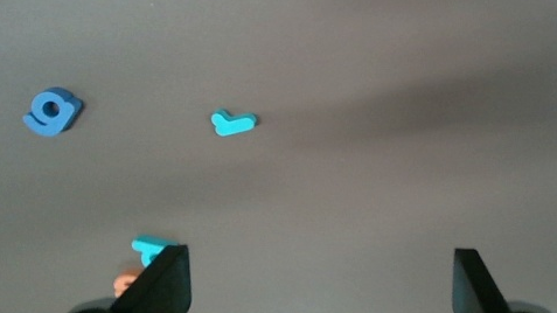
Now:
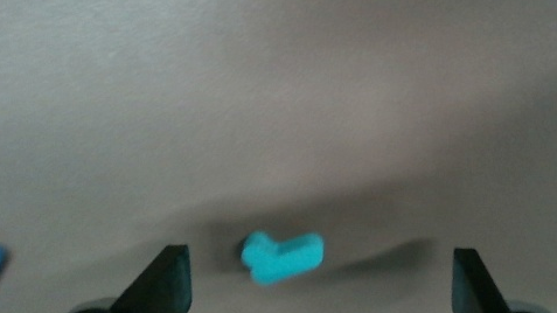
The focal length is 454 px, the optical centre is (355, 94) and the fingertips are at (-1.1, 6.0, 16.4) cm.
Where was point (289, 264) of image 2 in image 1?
[236, 127]
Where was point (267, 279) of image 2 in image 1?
[224, 133]
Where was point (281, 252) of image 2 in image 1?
[232, 120]
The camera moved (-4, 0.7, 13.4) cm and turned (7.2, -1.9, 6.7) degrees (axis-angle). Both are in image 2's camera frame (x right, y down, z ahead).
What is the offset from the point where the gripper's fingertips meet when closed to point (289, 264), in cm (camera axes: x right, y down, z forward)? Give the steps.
In image 1: (236, 127)
Lens distortion: small
Corrected for the turn = (236, 127) rotated by (-7.2, 1.9, -6.7) degrees = (258, 198)
Parallax in y = 198 − 264 = -66 px
Pixels from centre = 198 − 94 = 104 px
Depth = (focal length × move down − pixels from centre × move ahead) / parallax = (454 × 0.7 − 104 × 13.4) / (-66) = (317.8 − 1393.6) / (-66) = -1075.8 / (-66) = 16.3 cm
Right of the camera = (x − centre x) × depth / focal length = (289 − 355) × 16.3 / 454 = -2.4 cm
Down from the camera = (y − centre y) × depth / focal length = (264 − 94) × 16.3 / 454 = 6.1 cm
Offset = (right, down, depth) − fingertips = (-2.4, 6.1, 16.3) − (-1.1, 6.0, 16.4) = (-1.3, 0.1, -0.1) cm
Between the fingers? yes
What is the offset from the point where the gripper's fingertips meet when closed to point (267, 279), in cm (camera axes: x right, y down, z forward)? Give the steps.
In image 1: (224, 133)
Lens distortion: small
Corrected for the turn = (224, 133) rotated by (-7.2, 1.9, -6.7) degrees = (246, 205)
Parallax in y = 205 − 279 = -74 px
Pixels from centre = 205 − 94 = 111 px
Depth = (focal length × move down − pixels from centre × move ahead) / parallax = (454 × 0.7 − 111 × 13.4) / (-74) = (317.8 − 1487.4) / (-74) = -1169.6 / (-74) = 15.8 cm
Right of the camera = (x − centre x) × depth / focal length = (267 − 355) × 15.8 / 454 = -3.1 cm
Down from the camera = (y − centre y) × depth / focal length = (279 − 94) × 15.8 / 454 = 6.4 cm
Offset = (right, down, depth) − fingertips = (-3.1, 6.4, 15.8) − (-1.1, 6.0, 16.4) = (-2.0, 0.4, -0.6) cm
Between the fingers? maybe
